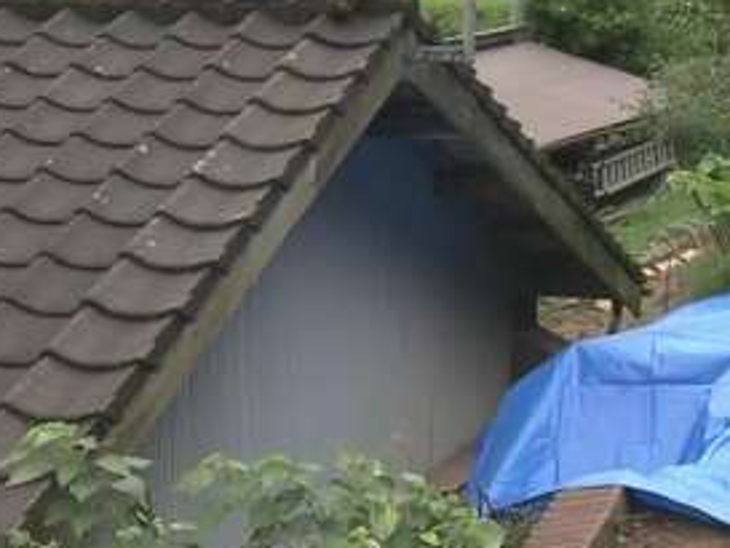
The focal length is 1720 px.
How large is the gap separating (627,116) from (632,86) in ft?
11.8

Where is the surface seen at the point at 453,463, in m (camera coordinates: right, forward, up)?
(0.37, 7.20, -0.79)

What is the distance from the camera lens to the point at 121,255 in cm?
411

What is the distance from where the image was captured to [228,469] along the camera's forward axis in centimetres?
327

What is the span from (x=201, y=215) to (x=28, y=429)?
800 mm

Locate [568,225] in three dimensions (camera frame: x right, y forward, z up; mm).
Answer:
(812, 6864, 192)

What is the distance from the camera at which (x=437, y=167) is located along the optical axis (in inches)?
250

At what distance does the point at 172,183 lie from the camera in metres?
4.34

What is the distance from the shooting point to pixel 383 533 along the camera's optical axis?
334cm

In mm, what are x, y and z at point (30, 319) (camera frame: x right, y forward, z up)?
(-770, 3997, -105)

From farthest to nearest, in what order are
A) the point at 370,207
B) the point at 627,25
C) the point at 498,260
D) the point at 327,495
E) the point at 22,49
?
the point at 627,25
the point at 498,260
the point at 370,207
the point at 22,49
the point at 327,495

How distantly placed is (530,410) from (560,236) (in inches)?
31.2

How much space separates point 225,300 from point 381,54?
3.40 ft

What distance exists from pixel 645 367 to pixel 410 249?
155 centimetres

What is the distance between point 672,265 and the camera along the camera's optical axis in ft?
38.1

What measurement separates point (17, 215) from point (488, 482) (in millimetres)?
3095

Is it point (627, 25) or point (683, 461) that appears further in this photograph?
point (627, 25)

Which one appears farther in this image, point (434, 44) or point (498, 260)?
point (498, 260)

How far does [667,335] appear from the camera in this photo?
776 centimetres

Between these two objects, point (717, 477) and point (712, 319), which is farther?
point (712, 319)

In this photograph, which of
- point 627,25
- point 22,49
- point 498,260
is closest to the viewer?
point 22,49

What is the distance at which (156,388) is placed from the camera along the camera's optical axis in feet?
12.2

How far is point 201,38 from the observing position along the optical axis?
195 inches
